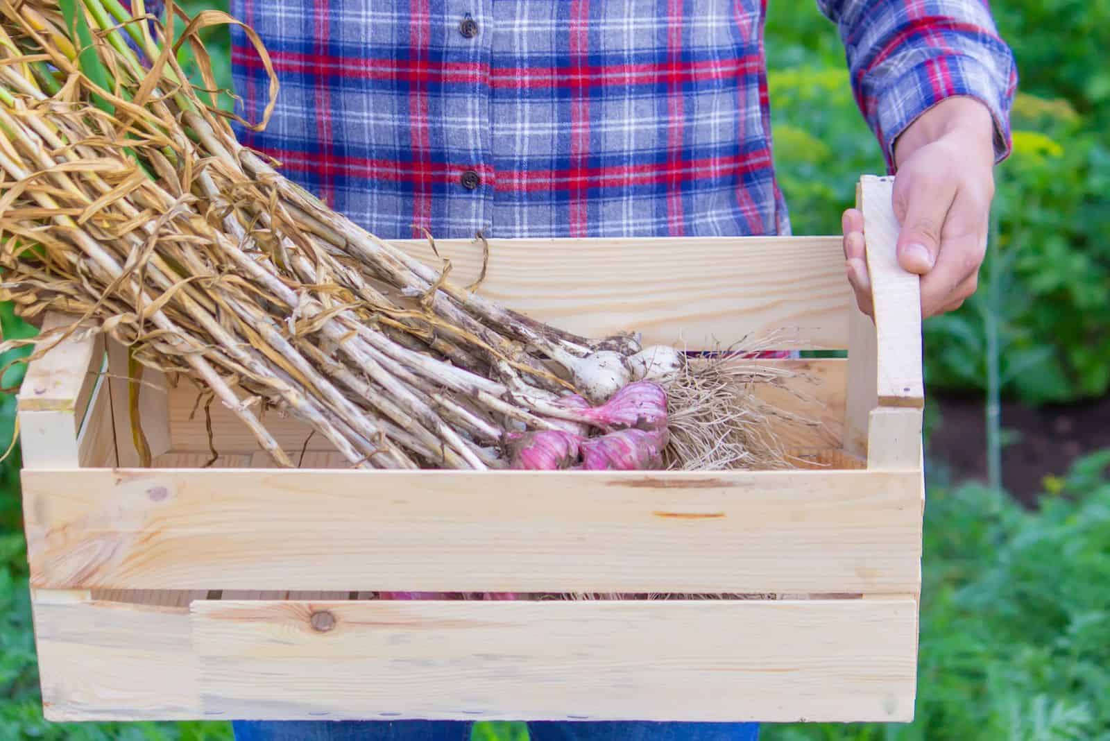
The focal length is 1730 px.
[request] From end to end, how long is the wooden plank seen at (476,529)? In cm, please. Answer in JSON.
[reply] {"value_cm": 45.5}
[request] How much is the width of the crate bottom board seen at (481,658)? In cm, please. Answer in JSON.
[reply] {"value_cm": 6.0}
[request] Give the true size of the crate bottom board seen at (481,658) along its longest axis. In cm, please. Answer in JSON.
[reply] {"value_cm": 46.0}
